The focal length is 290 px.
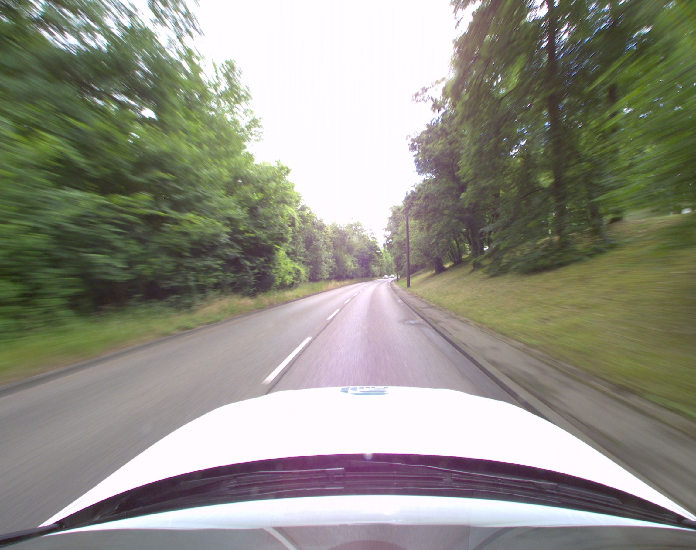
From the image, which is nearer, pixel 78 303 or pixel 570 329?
pixel 570 329

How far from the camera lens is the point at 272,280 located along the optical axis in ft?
57.6

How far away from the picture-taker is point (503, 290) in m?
10.5

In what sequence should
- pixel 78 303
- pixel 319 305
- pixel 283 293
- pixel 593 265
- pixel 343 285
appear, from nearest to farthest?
pixel 78 303 < pixel 593 265 < pixel 319 305 < pixel 283 293 < pixel 343 285

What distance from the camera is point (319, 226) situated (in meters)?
32.2

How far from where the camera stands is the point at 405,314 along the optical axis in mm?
11408

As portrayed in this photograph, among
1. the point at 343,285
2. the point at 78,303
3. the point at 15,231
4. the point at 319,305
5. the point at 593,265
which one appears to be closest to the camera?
the point at 15,231

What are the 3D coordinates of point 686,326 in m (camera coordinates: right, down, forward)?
(4.94, 0.73, 4.08)

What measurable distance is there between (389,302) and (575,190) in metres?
9.66

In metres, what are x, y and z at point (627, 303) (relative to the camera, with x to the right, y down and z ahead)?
(5.60, 0.56, 5.65)

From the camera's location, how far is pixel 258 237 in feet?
43.9

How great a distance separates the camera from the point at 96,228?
6903 millimetres

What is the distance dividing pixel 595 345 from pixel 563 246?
32.0 feet

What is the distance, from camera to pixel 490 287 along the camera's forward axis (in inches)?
478

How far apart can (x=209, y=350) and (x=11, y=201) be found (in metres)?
4.22

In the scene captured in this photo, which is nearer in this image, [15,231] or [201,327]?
[15,231]

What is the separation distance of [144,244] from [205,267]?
8.80 feet

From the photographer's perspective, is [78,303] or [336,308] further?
[336,308]

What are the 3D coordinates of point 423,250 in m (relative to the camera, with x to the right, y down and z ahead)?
(8.22, -2.58, 31.59)

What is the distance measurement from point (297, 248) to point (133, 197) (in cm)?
2019

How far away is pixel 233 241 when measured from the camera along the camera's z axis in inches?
522

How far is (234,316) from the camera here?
35.3ft

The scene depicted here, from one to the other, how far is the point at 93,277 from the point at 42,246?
7.22 ft
